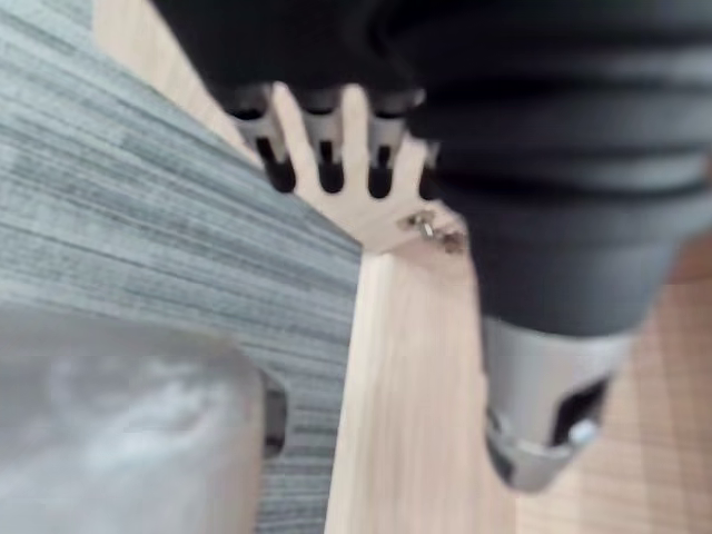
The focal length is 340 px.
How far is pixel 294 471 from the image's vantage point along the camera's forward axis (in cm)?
44.1

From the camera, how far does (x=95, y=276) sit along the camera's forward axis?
35.8 cm

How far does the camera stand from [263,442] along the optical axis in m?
0.09

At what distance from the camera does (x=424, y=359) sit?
534 millimetres

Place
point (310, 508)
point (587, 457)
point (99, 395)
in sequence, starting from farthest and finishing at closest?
point (587, 457) > point (310, 508) > point (99, 395)

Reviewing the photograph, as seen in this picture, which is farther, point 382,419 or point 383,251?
point 383,251

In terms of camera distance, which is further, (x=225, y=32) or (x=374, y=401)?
(x=374, y=401)

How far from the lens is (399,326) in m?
0.52

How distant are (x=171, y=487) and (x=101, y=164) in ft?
1.48

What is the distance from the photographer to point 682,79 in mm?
31

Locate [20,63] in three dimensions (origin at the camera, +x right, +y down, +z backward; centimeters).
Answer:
(-37.6, -22.9, -35.7)

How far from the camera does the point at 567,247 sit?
0.121 ft

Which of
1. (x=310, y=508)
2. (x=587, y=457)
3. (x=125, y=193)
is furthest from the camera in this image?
(x=587, y=457)

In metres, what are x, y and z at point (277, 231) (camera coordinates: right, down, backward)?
(-0.131, -0.064, -0.506)

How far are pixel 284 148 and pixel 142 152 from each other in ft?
1.24

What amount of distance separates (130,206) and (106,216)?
2.8 cm

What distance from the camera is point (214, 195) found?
45.9 centimetres

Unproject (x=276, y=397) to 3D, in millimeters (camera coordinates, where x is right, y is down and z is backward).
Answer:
(-26, 36, -98)

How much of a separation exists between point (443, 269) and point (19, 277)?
1.741 feet

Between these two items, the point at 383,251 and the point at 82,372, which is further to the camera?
the point at 383,251

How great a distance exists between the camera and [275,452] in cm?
10.1

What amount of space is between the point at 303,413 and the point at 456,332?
296mm

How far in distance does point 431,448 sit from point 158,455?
0.51 metres
